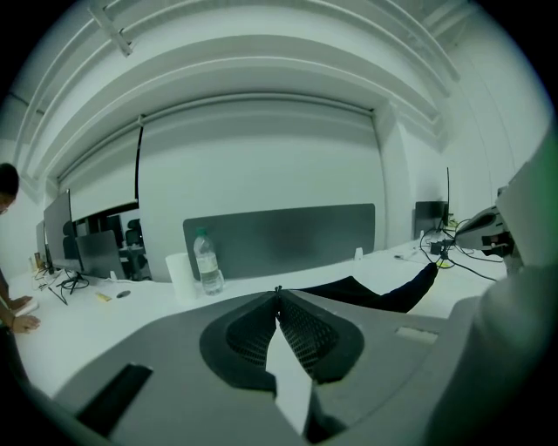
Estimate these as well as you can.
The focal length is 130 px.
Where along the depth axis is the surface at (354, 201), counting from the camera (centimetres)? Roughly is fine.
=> I'd estimate 80 cm.
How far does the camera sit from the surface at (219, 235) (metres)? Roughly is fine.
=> The surface at (219, 235) sits about 0.43 m away.
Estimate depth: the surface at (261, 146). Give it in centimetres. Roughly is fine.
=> That's 68 cm.
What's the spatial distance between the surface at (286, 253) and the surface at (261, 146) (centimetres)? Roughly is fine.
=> 60 cm
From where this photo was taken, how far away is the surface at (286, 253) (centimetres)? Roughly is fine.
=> It's about 48 cm away.
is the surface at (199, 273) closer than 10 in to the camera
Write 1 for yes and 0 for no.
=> 0
